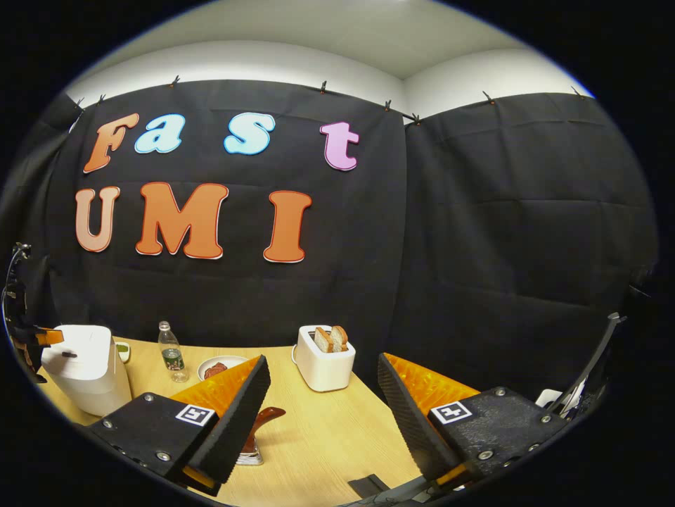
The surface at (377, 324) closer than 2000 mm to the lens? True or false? True.
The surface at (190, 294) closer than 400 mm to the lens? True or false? False.
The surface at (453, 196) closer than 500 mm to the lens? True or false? False.
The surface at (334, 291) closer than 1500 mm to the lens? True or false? True.
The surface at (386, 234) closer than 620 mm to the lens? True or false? False.
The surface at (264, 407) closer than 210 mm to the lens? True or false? False.
